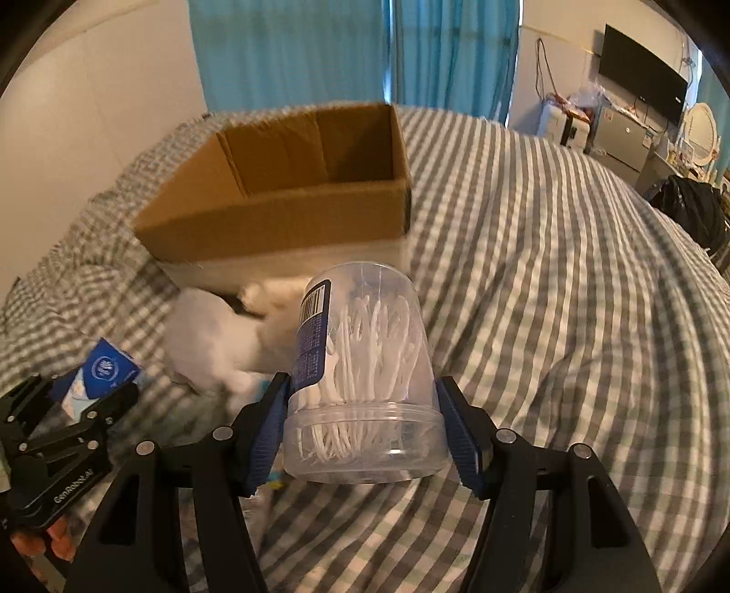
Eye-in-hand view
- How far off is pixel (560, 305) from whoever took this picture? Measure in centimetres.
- approx. 20.0 cm
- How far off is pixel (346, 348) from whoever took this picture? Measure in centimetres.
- approx. 10.1 cm
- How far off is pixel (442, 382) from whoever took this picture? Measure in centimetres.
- approx. 10.5 cm
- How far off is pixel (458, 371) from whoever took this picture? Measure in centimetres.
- approx. 17.7 cm
